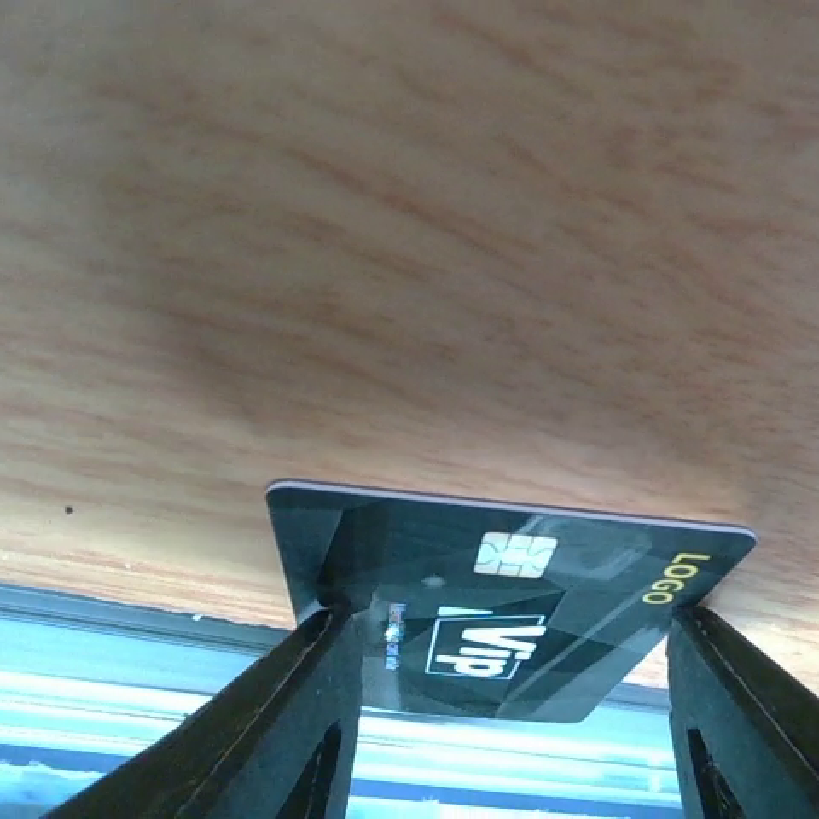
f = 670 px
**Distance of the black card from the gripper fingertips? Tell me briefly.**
Estimated at 0.3 inches.

